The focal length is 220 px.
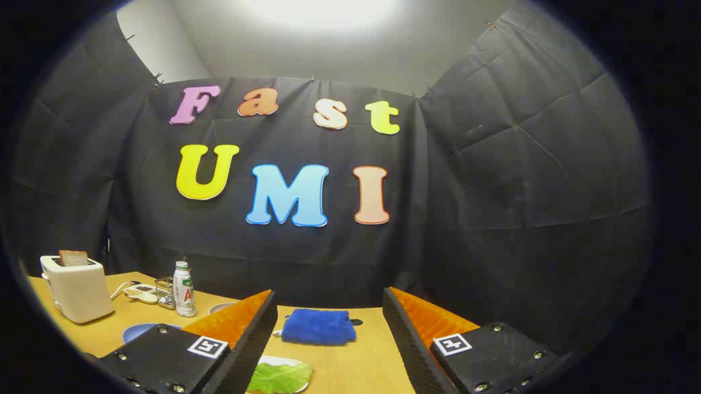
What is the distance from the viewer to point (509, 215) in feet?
1.87

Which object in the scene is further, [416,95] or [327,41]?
[327,41]

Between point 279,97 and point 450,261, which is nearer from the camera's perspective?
point 450,261

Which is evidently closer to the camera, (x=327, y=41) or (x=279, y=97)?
(x=279, y=97)

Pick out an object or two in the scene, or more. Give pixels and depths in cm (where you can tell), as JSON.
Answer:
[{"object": "blue plate", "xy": [138, 331]}, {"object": "folded blue cloth", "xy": [318, 326], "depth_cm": 47.4}, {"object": "cream toaster", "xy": [75, 288]}, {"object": "white power strip", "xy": [138, 291]}, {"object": "small white tray", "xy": [289, 362], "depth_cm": 34.1}, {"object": "wooden table", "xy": [355, 384]}]

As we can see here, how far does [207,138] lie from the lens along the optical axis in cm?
97.4

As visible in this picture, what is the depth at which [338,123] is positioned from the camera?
1147mm

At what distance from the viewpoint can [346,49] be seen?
194.1 centimetres

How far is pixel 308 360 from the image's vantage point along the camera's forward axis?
361 mm

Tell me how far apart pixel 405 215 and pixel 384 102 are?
2.692 feet

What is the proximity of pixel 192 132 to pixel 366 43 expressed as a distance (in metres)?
2.08

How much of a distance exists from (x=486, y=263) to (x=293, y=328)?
0.65 metres

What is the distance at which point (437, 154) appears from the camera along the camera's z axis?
1.05 meters

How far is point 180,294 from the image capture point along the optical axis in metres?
0.43

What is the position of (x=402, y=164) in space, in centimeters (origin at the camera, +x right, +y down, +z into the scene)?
(27.5, -19.8, 112.6)

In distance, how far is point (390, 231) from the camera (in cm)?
101.4

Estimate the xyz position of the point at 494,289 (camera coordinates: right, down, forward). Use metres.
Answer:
(0.483, 0.335, 0.539)

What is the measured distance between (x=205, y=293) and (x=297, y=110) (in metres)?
1.18
